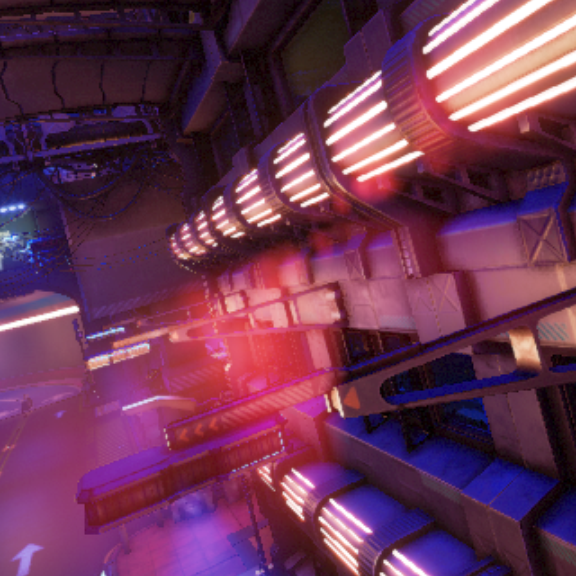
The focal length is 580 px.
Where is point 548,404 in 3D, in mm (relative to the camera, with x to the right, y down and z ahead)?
(2430, 1042, 5321)

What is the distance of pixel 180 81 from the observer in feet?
39.2

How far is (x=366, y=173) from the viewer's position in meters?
4.90

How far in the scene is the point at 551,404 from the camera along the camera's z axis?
5.30m

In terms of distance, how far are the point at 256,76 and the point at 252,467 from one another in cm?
871

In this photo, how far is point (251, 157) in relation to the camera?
964cm

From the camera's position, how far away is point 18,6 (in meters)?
8.22

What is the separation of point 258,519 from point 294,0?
665 inches

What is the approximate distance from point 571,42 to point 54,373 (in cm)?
8103

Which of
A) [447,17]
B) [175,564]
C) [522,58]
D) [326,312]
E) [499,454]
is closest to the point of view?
[522,58]

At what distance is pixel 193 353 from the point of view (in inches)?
1216

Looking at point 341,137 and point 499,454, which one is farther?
point 499,454

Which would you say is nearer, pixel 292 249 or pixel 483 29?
pixel 483 29

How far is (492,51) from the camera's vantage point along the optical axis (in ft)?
9.45

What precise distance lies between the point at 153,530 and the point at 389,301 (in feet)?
59.6

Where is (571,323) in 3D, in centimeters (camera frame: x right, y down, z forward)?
(206, 23, 406)

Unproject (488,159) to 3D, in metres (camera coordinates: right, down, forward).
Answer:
(1.42, -0.92, 3.85)

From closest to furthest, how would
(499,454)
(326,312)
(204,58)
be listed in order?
(499,454) < (326,312) < (204,58)

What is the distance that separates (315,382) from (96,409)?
1975 inches

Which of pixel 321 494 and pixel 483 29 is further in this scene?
pixel 321 494

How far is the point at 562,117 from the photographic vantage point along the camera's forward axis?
10.5ft

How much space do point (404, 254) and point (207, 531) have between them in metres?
17.3

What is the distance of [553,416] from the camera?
5.33 m
